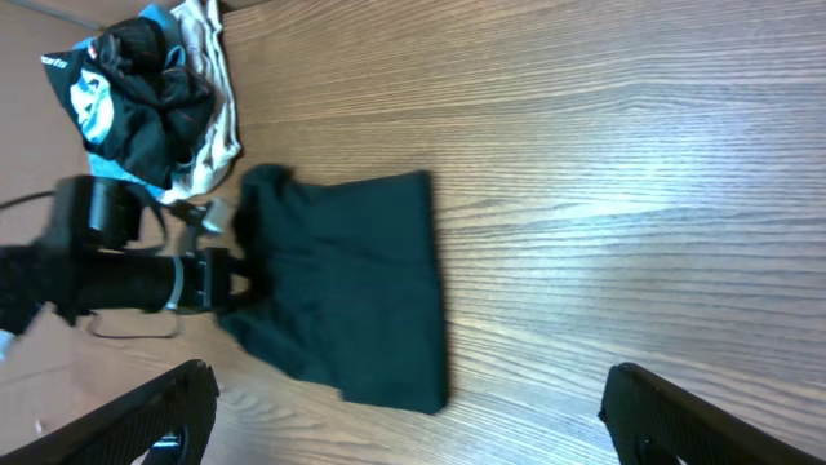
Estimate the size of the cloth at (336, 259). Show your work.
Physical size ≈ 24.1 cm
Opposite edges: (331, 385), (340, 185)
Size in pixels = √((340 - 331)² + (385 - 185)²) = 200 px
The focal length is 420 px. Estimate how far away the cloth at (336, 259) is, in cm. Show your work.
Distance = focal length · physical size / size in pixels = 420 · 24.1 / 200 = 50.6 cm
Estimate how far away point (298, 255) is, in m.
0.525
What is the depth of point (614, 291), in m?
0.355
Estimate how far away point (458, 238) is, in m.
0.427
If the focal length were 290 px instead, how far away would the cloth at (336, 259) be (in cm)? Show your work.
Distance = focal length · physical size / size in pixels = 290 · 24.1 / 200 = 34.9 cm
